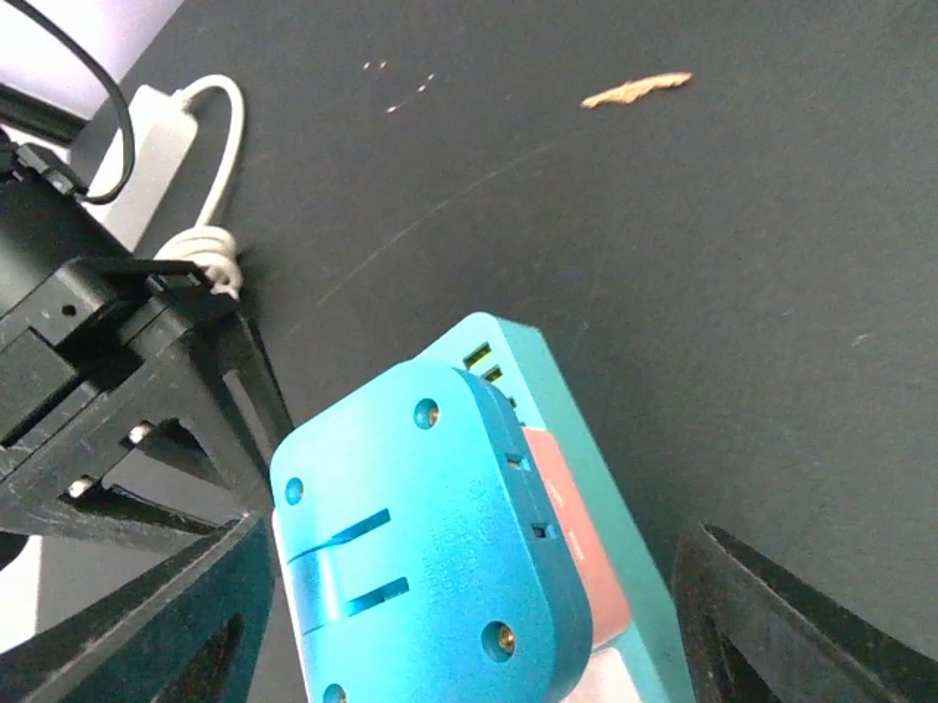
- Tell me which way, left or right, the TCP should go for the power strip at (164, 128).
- left
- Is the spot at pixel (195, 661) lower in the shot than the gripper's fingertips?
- yes
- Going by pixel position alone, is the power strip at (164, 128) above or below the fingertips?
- above
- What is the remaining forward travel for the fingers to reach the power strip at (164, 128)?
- 14.5 inches
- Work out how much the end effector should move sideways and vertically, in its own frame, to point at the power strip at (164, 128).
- 9.0 inches to the left / 1.7 inches up
